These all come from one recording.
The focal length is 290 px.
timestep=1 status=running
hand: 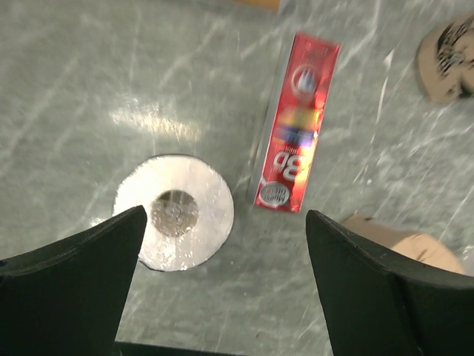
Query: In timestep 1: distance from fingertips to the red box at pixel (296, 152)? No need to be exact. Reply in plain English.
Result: Looks like 8 inches.
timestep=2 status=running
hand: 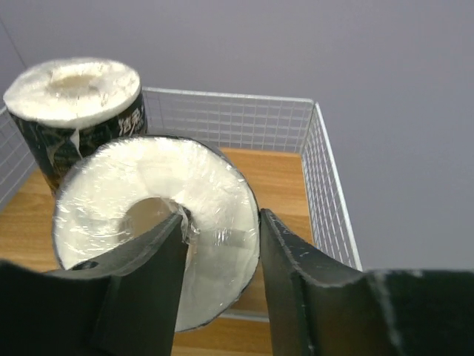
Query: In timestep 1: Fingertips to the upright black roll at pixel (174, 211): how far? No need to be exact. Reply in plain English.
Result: Looks like 4 inches.
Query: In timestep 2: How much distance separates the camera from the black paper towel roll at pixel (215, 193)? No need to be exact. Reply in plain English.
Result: About 5 inches.
